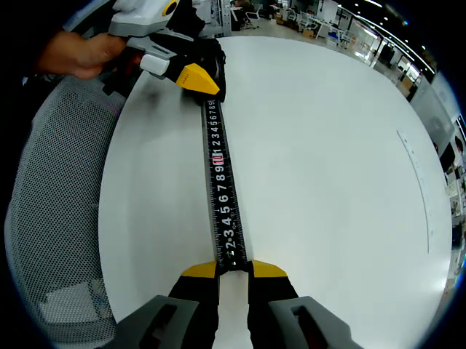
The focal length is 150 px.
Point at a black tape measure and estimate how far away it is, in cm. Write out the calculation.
Location: (226, 218)
Opposite edges: (208, 187), (234, 184)
Size in pixels = √((234 − 208)² + (187 − 184)²) = 26 px
Physical size ≈ 2.2 cm
Distance = focal length × physical size ÷ size in pixels = 150 × 2.2 ÷ 26 = 12.7 cm
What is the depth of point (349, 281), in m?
0.108
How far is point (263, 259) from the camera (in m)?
0.124
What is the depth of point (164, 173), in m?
0.153
